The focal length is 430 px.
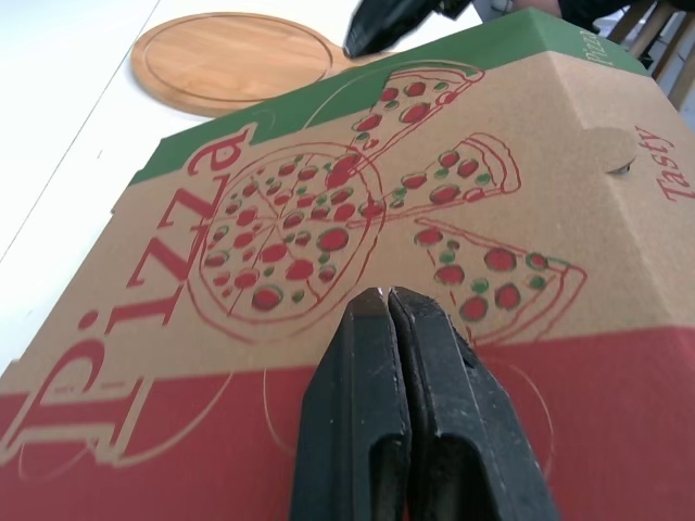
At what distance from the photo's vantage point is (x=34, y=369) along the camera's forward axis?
156 millimetres

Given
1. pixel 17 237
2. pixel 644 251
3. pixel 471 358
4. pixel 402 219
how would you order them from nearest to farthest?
pixel 471 358
pixel 644 251
pixel 402 219
pixel 17 237

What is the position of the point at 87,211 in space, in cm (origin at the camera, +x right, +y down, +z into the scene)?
(-16.8, -3.2, 27.2)

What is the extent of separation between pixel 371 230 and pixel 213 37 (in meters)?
0.404

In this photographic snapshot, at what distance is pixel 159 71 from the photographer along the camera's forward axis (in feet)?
1.244

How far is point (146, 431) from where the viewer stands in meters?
0.119

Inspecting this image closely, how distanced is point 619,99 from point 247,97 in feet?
0.998

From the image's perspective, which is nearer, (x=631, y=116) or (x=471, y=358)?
(x=471, y=358)

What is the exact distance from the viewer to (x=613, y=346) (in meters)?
0.085

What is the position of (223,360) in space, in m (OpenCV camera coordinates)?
(-0.036, 0.029, 0.123)

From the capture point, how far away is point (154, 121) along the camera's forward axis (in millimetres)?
342

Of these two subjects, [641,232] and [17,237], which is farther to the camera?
[17,237]

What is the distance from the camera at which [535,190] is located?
0.114 m

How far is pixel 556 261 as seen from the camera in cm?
9.9

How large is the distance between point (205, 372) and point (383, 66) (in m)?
0.149

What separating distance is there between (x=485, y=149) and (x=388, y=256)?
46 millimetres

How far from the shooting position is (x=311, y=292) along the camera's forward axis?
4.98 inches

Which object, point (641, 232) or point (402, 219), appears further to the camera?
point (402, 219)

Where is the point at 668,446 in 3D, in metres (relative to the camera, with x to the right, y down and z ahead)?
(0.055, 0.032, 0.073)

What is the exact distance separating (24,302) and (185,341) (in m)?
0.156

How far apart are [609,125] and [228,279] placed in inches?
5.06

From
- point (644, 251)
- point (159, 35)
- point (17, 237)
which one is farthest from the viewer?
point (159, 35)

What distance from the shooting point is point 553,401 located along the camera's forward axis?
0.275ft
